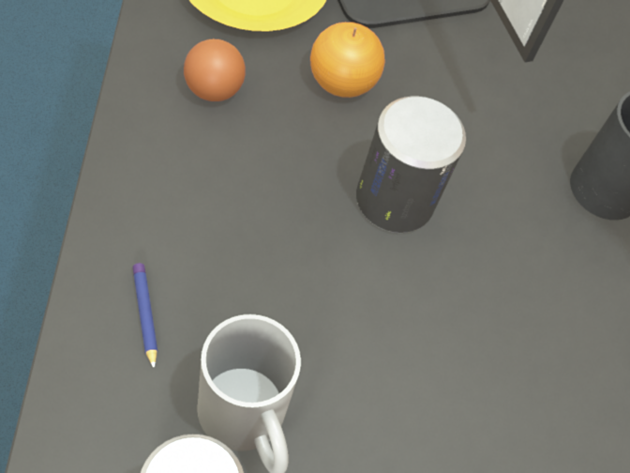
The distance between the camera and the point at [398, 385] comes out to 73.9 centimetres.
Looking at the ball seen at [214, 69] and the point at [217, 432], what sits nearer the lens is the point at [217, 432].
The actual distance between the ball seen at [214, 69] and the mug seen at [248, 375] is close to 28.2 centimetres.
